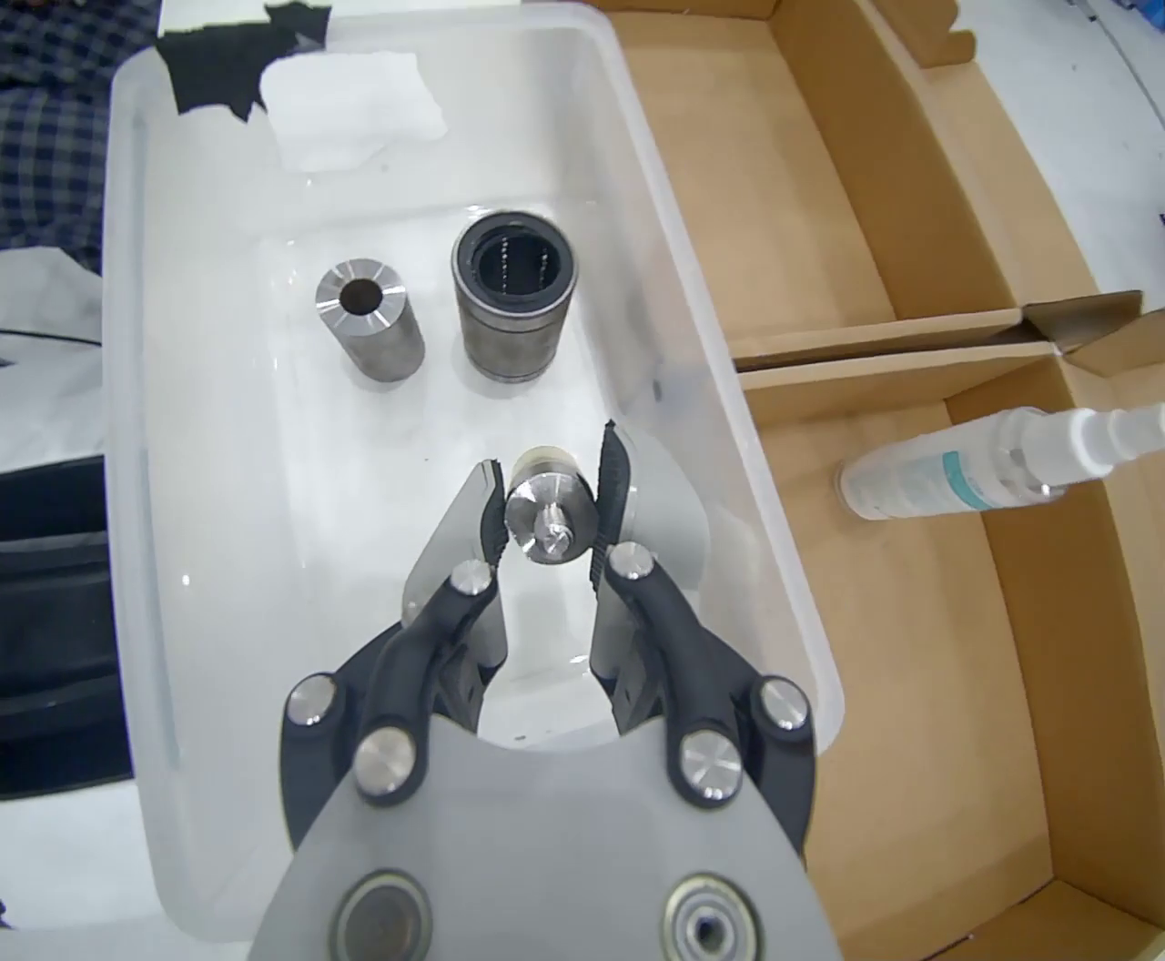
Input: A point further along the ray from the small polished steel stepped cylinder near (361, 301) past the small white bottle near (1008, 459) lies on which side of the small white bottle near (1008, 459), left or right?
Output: right
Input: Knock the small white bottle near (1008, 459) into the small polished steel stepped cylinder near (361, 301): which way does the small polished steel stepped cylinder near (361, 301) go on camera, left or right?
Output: left
